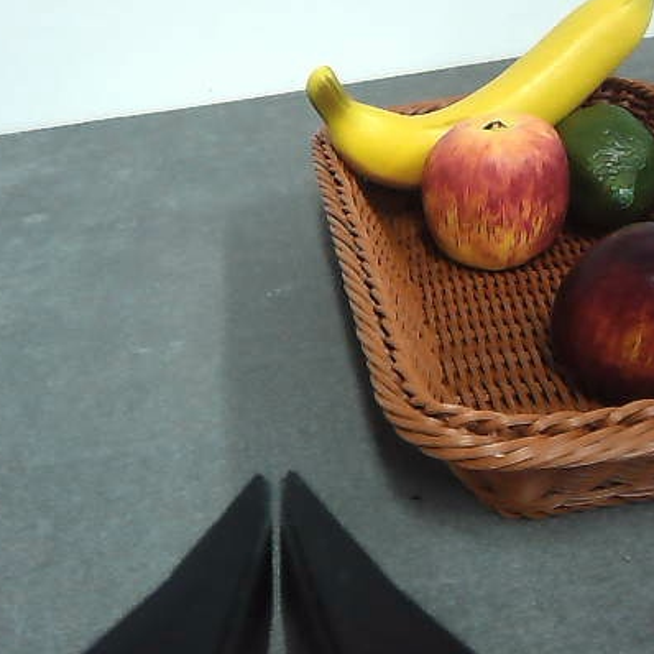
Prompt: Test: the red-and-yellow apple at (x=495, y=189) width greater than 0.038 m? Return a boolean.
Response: true

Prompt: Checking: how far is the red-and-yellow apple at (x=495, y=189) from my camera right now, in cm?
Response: 34.1 cm

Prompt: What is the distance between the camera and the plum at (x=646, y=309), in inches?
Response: 10.1 in

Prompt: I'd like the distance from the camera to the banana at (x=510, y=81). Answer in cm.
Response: 40.8 cm

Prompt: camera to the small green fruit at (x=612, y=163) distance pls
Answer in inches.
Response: 14.3 in

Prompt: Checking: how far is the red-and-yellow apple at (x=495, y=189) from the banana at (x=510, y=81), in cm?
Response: 10.1 cm

